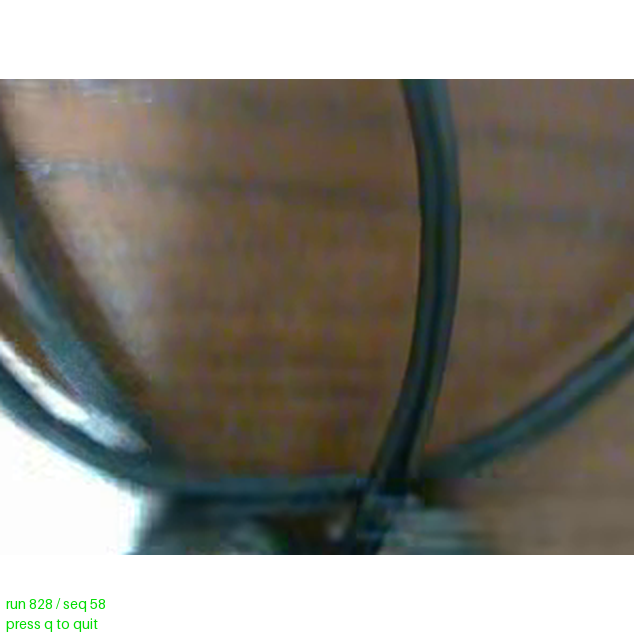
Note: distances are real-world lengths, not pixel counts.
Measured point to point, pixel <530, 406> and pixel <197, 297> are forty-seven millimetres apart.
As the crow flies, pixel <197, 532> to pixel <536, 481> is forty-seven millimetres.
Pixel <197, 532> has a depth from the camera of ninety-three millimetres.
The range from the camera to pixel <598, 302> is ninety-three millimetres.
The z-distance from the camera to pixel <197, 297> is ninety-one millimetres.
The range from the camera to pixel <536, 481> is ninety-seven millimetres.
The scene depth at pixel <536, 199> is ninety-one millimetres.
